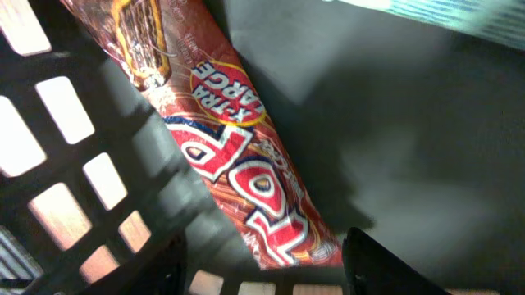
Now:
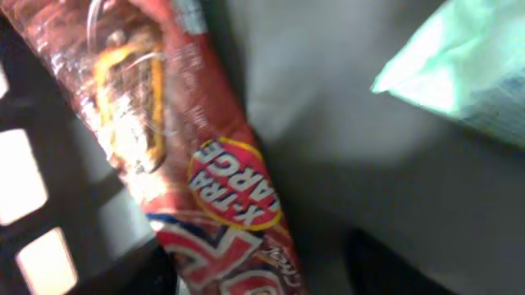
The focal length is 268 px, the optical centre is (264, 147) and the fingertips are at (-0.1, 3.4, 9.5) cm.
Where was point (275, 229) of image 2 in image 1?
[262, 125]
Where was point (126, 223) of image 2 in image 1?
[154, 148]
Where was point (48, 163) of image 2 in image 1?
[90, 102]
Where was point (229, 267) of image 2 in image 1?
[232, 156]
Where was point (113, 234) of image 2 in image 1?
[146, 158]
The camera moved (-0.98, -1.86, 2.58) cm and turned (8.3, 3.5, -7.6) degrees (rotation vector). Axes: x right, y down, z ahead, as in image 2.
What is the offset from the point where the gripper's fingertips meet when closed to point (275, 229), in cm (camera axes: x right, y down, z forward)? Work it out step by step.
Same point in image 1: (262, 125)
Lens distortion: small
Corrected for the turn = (262, 125) rotated by (-8.3, -3.5, 7.6) degrees = (246, 163)
Parallax in y = 163 - 229 = -66 px
Pixels from centre = 163 - 147 = 16 px
Depth = (focal length × move down - pixels from centre × move ahead) / parallax = (268 × (-1.86) - 16 × 2.58) / (-66) = (-498.48 - 41.28) / (-66) = -539.76 / (-66) = 8.2 cm
Right of the camera = (x - centre x) × depth / focal length = (275 - 264) × 8.2 / 268 = 0.3 cm
Down from the camera = (y - centre y) × depth / focal length = (229 - 147) × 8.2 / 268 = 2.5 cm
From the fingertips = (right, down, depth) - fingertips = (0.3, 2.5, 8.2) - (-0.1, 3.4, 9.5) = (0.4, -0.9, -1.3) cm
Would the fingertips close on that exact spot? maybe
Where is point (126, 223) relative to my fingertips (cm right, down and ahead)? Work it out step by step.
Same point in image 1: (154, 148)
Lens distortion: small
Corrected for the turn = (154, 148) rotated by (-8.3, -3.5, 7.6) degrees = (132, 171)
Parallax in y = 171 - 223 = -52 px
Pixels from centre = 171 - 147 = 24 px
Depth = (focal length × move down - pixels from centre × move ahead) / parallax = (268 × (-1.86) - 24 × 2.58) / (-52) = (-498.48 - 61.92) / (-52) = -560.4 / (-52) = 10.8 cm
Right of the camera = (x - centre x) × depth / focal length = (126 - 264) × 10.8 / 268 = -5.6 cm
Down from the camera = (y - centre y) × depth / focal length = (223 - 147) × 10.8 / 268 = 3.1 cm
From the fingertips = (right, down, depth) - fingertips = (-5.6, 3.1, 10.8) - (-0.1, 3.4, 9.5) = (-5.5, -0.3, 1.3) cm
Would the fingertips close on that exact spot? no
